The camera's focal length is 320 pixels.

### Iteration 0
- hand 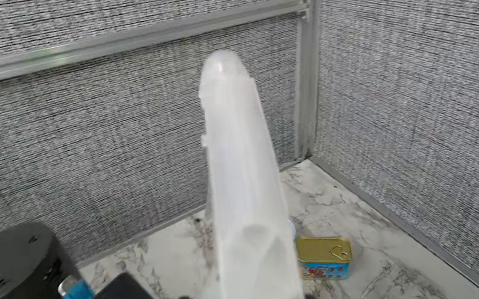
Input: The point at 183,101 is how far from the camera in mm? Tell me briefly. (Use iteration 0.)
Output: Around 675 mm.

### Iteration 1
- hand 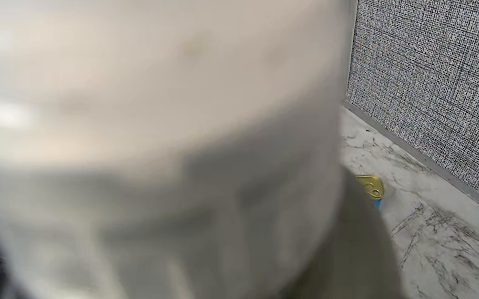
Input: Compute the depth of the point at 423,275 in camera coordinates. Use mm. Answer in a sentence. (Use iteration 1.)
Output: It's 489 mm away.

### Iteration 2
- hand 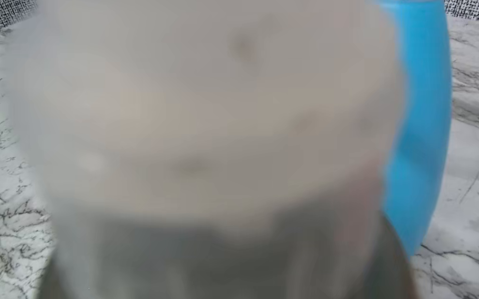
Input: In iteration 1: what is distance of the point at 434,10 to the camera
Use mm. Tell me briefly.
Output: Close to 567 mm.
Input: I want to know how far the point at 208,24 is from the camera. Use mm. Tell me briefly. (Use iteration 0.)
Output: 610 mm, roughly.
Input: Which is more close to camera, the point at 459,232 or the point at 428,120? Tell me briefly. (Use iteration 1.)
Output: the point at 459,232
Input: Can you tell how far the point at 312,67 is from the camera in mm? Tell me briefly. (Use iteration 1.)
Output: 63 mm from the camera.
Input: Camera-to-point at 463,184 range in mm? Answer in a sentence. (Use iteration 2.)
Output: The camera is 211 mm from the point at 463,184.
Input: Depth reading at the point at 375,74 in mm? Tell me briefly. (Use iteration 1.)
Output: 747 mm from the camera.
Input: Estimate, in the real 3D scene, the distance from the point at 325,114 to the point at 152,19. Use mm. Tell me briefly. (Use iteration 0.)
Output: ~467 mm
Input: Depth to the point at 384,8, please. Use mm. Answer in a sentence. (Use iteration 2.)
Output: It's 107 mm away.
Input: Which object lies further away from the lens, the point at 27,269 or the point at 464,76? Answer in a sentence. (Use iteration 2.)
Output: The point at 464,76 sits farther back.
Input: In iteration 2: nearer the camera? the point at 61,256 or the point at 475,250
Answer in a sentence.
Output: Pretty sure it's the point at 61,256.
